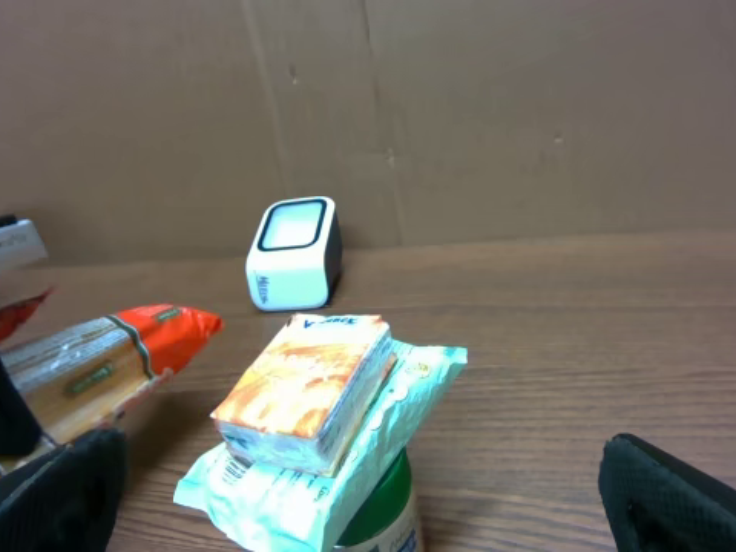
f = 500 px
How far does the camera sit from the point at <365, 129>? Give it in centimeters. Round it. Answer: 59 cm
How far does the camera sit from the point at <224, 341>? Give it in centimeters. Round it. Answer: 51 cm
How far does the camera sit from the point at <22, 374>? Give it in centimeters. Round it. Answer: 27 cm
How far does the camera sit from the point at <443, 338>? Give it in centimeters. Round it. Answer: 44 cm
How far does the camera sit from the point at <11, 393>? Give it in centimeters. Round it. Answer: 25 cm
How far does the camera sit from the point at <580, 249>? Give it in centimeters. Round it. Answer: 55 cm
